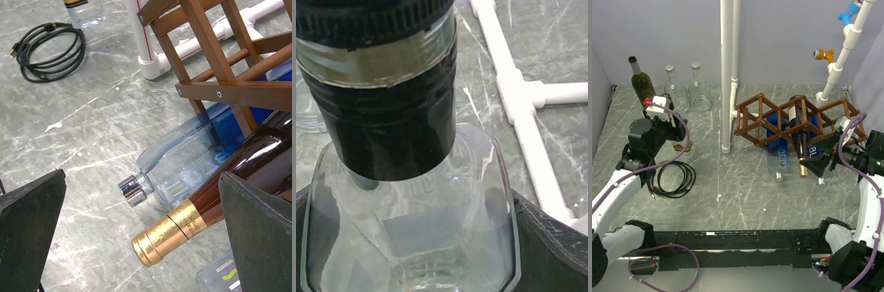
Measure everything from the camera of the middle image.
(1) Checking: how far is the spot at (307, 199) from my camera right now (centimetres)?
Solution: Looks like 11.9 centimetres.
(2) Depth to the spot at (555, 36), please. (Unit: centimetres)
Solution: Roughly 54.3 centimetres from the viewpoint.
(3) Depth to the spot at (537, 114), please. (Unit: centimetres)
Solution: Somewhere near 46.3 centimetres.
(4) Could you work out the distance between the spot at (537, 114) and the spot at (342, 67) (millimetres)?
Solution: Just about 416 millimetres.
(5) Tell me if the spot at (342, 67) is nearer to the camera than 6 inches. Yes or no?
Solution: yes
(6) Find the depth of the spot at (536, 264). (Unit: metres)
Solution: 0.102 metres, roughly.
